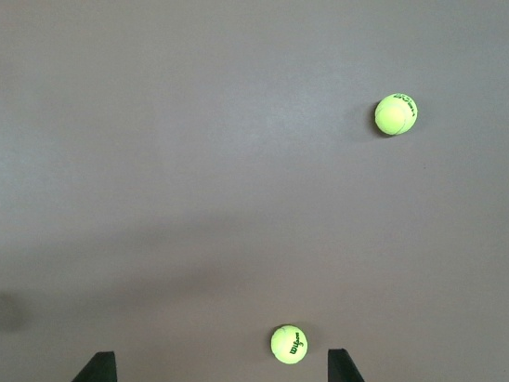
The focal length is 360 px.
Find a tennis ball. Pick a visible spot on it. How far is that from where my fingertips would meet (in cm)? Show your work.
Where the fingertips would meet: at (222, 355), depth ≈ 16.4 cm
Tennis ball: at (396, 113), depth ≈ 58.6 cm
Forward = object depth - fingertip depth = 58.6 - 16.4 = 42.2 cm
Right of the fingertips ≈ 25.7 cm
Down from the fingertips ≈ -24.1 cm
Distance = sqrt(forward^2 + right^2 + down^2) = sqrt(42.2^2 + 25.7^2 + (-24.1)^2) = 55.0 cm
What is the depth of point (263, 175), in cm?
65.7
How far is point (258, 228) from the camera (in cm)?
67.5
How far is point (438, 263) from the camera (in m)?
0.69
